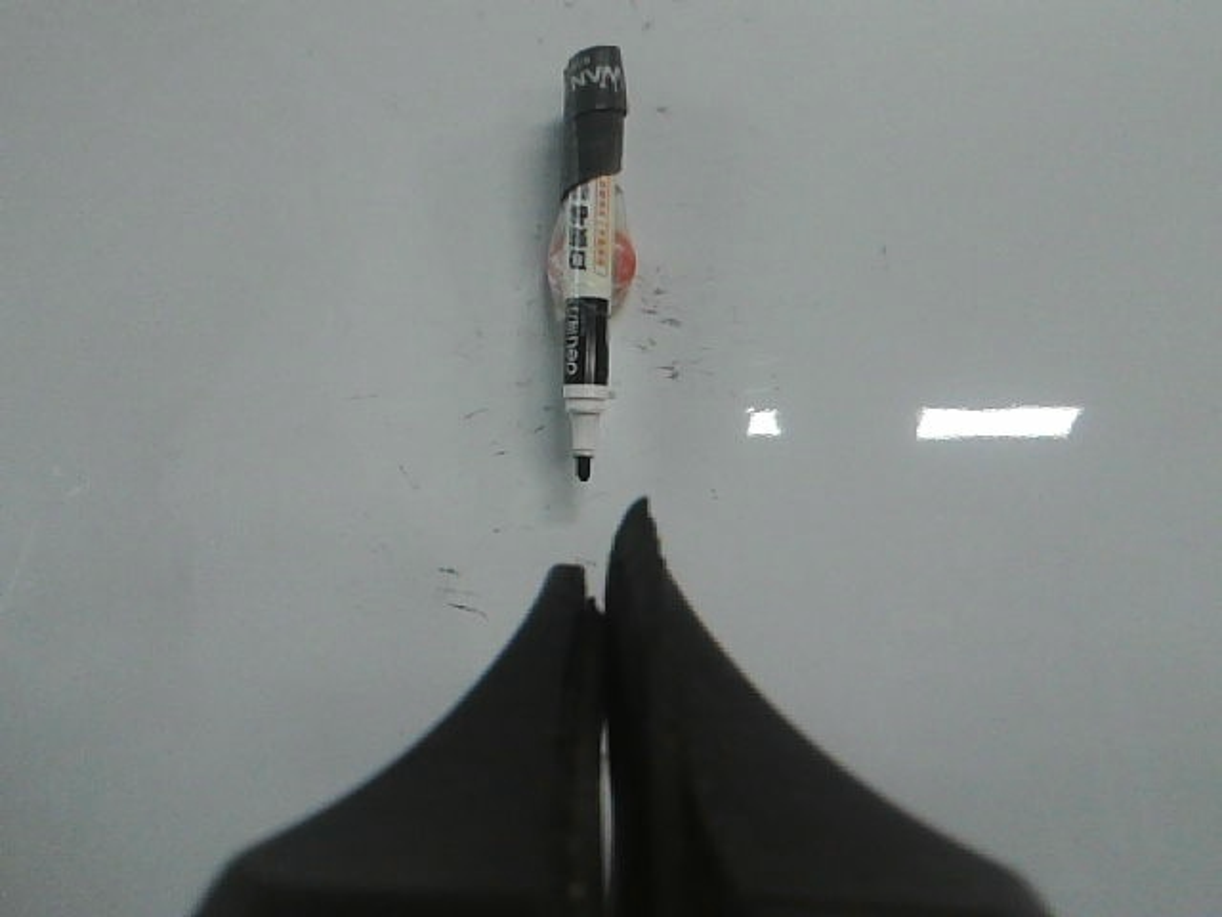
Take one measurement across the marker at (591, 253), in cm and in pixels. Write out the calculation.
True size ~ 13.1 cm
Endpoints: (591, 48), (591, 461)
Apparent size = 461 - 48 = 413 px
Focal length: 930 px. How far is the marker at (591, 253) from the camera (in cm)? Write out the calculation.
Depth = focal length * true size / apparent size = 930 * 13.1 / 413 = 29.5 cm
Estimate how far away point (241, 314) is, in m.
0.330
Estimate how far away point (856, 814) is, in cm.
6.8
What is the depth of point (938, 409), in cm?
31.2
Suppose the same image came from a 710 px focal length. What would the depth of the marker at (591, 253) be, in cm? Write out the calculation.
Depth = focal length * true size / apparent size = 710 * 13.1 / 413 = 22.5 cm
